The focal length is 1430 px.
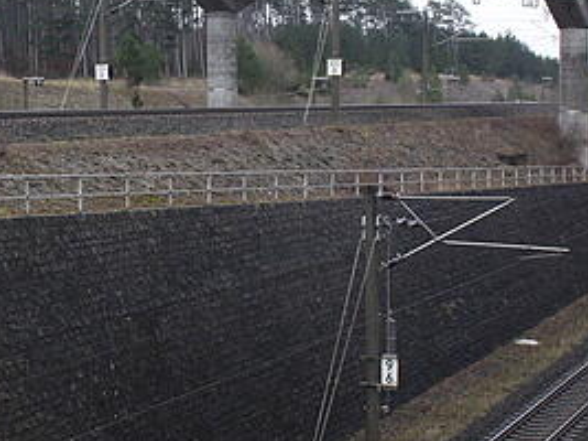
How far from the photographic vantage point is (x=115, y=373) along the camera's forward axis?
2486cm

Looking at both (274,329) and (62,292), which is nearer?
(62,292)

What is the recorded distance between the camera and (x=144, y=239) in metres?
26.9

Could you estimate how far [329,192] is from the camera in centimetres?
3904

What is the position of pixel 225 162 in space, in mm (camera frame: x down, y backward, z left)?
(-1793, -43824, 2102)

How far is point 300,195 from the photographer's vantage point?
3758 cm

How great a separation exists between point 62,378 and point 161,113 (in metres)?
21.3

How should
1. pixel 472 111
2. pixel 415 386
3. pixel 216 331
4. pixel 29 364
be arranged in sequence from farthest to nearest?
pixel 472 111
pixel 415 386
pixel 216 331
pixel 29 364

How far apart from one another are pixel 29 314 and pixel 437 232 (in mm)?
22141

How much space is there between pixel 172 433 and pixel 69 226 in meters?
4.46

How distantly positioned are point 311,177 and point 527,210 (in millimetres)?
9294

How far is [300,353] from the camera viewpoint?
3274 centimetres

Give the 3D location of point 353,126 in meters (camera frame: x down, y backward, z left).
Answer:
(-3.73, -57.20, -2.34)

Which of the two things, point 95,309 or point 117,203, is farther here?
point 117,203

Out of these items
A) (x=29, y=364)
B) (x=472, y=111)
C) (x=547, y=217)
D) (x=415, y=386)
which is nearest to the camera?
(x=29, y=364)

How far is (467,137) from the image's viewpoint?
66.1 meters

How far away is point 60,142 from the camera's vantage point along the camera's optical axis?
37.9 meters

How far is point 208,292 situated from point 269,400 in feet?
10.1

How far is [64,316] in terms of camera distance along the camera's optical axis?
77.9ft

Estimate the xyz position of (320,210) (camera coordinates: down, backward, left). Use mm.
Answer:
(-248, -35564, -638)

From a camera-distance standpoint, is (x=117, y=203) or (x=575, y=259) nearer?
(x=117, y=203)

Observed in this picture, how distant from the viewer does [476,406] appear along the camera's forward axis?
3675cm

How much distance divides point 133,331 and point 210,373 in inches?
111
